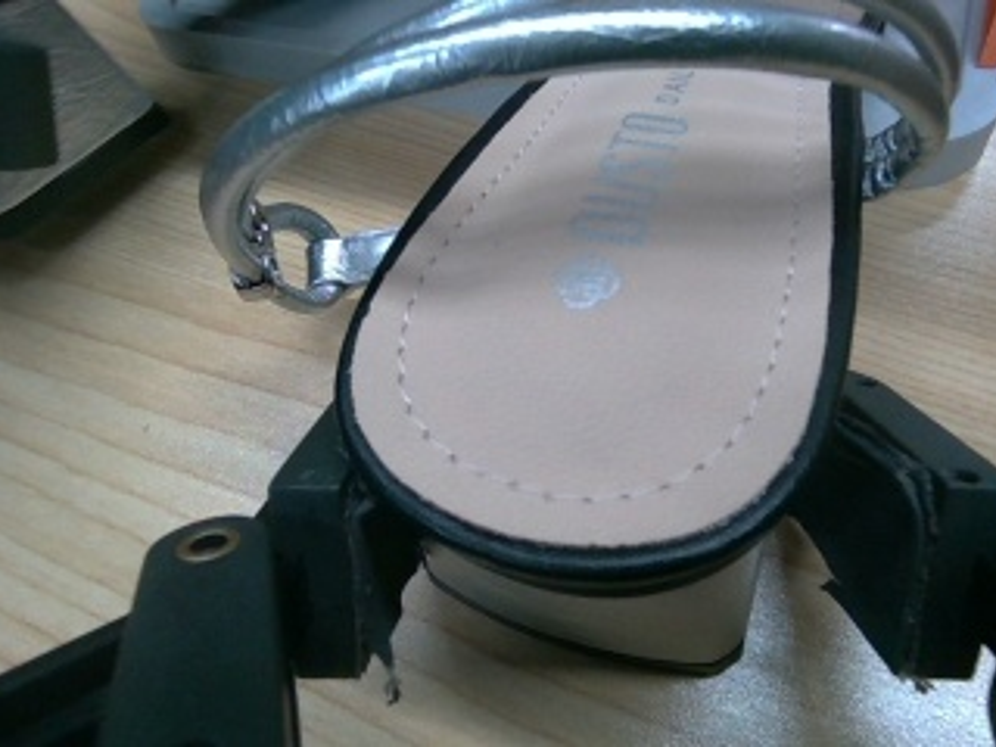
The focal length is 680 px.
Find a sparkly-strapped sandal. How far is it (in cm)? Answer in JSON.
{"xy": [592, 359], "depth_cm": 6.1}
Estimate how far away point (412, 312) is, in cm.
6.7
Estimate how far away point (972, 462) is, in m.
0.064
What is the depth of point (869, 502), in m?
0.070
